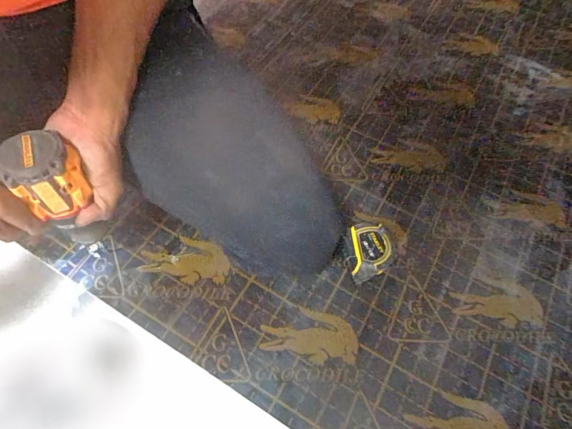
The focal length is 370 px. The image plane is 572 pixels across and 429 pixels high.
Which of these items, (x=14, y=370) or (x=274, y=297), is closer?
(x=274, y=297)

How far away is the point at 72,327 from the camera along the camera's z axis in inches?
23.96

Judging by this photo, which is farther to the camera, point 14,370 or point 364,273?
point 14,370

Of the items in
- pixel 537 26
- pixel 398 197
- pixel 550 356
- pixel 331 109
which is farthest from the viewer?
pixel 537 26

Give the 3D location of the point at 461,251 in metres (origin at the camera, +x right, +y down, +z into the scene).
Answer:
(0.244, 0.052, 0.510)

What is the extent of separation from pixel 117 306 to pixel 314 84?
1.631 feet

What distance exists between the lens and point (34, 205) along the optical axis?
34.4cm

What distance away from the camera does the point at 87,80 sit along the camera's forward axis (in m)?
0.329

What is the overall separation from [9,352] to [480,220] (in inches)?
29.32

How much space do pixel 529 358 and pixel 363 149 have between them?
0.359m

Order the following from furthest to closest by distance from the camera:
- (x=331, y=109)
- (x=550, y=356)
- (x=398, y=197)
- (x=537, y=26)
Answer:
(x=537, y=26)
(x=331, y=109)
(x=398, y=197)
(x=550, y=356)

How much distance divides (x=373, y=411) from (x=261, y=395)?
128 millimetres

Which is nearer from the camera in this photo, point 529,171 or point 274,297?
point 274,297

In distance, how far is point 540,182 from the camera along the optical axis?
0.564 meters

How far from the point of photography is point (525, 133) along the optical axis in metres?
0.590

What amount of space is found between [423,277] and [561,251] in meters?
0.190

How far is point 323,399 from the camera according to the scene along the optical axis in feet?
1.382

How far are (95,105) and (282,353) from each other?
1.099ft

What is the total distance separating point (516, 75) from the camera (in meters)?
0.652

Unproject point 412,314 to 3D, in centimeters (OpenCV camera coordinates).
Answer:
(16.2, 12.8, 46.7)

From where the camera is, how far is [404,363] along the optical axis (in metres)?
0.440

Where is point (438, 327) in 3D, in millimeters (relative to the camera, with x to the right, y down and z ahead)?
(192, 143, 461)

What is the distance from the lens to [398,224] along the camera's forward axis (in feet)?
1.730
